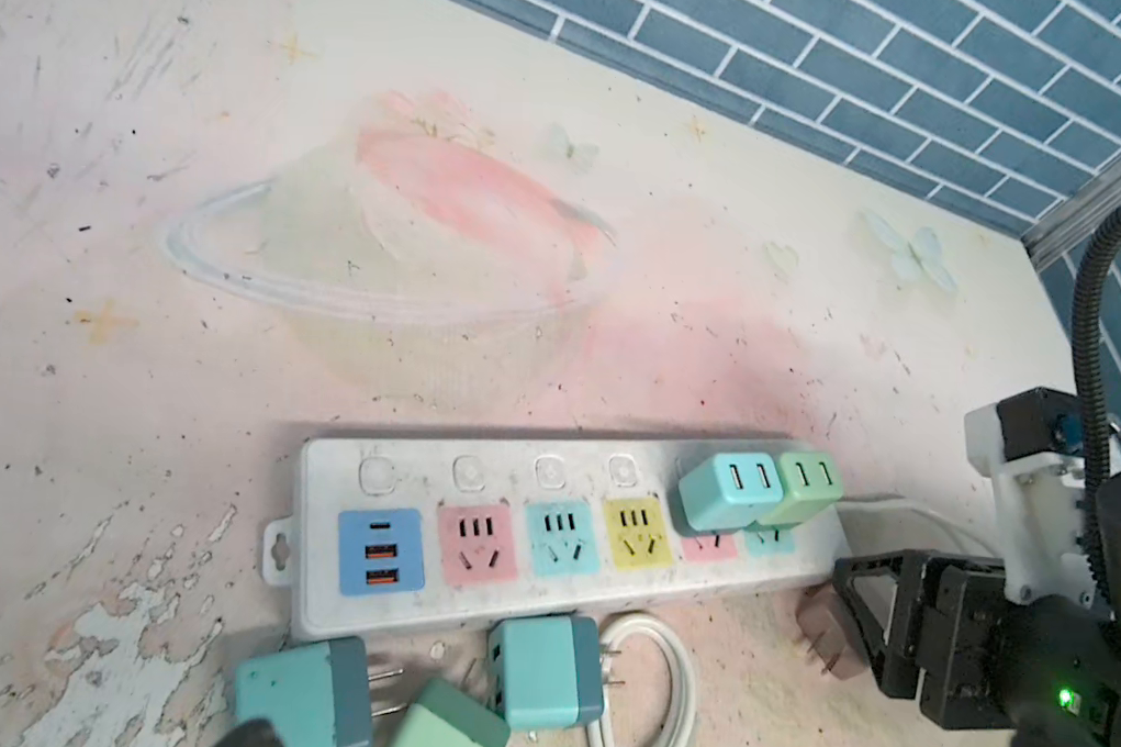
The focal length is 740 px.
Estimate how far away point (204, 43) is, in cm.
45.7
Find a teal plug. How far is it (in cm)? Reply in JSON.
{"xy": [541, 654], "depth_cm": 33.0}
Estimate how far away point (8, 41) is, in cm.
39.6
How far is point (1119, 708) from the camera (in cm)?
28.0
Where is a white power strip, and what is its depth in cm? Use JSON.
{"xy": [439, 530], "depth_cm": 33.4}
